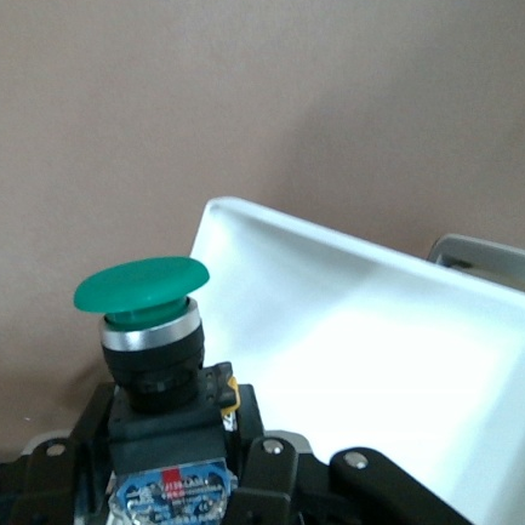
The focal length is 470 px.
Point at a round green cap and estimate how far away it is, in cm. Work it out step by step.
Pixel: (142, 294)
Edge pixels: (77, 307), (205, 281)
Span in pixels = √((205 - 77)² + (307 - 281)²) = 131 px
True span ≈ 3.8 cm
Distance = focal length × true span / span in pixels = 470 × 3.8 / 131 = 13.6 cm
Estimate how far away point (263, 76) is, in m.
0.279
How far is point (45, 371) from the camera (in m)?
0.309
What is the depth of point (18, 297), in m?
0.300
